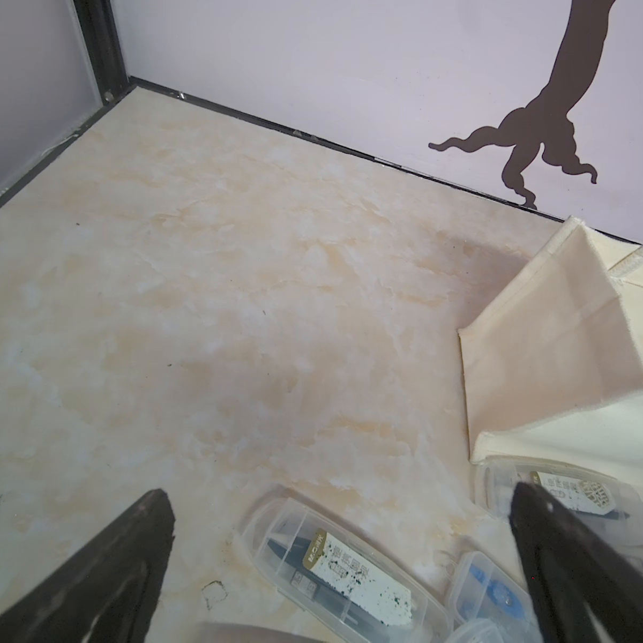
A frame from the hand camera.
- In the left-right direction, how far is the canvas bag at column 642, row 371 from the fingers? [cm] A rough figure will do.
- right: 16 centimeters
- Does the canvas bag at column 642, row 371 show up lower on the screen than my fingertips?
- no
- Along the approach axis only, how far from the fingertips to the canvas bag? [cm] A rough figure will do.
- 9 centimeters
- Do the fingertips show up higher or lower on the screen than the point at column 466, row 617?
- higher
